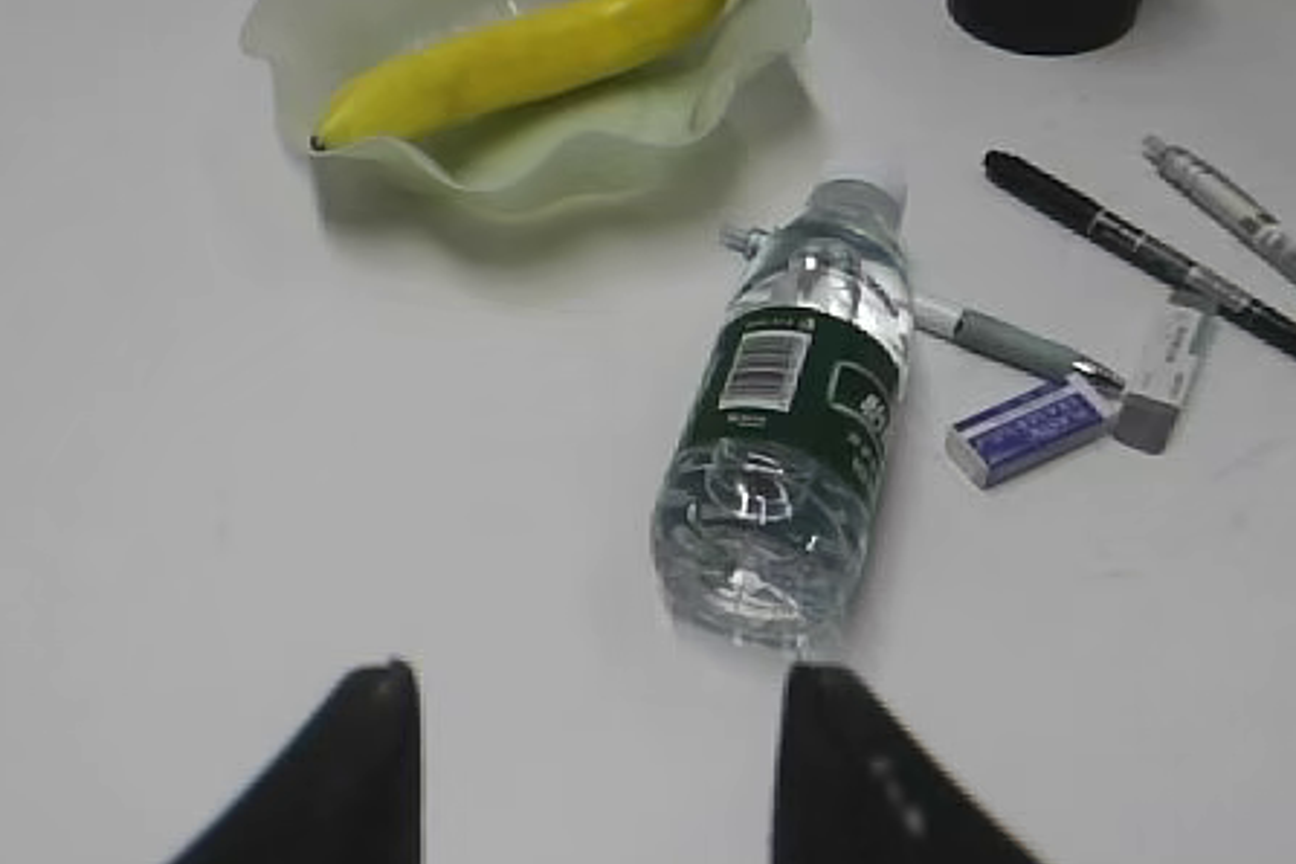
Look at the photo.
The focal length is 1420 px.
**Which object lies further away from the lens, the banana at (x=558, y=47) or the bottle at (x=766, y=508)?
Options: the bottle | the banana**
the banana

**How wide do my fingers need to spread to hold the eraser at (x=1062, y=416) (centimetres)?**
2.2 cm

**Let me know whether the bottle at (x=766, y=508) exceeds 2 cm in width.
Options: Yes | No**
Yes

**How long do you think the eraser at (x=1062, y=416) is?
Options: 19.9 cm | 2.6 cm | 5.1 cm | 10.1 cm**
5.1 cm

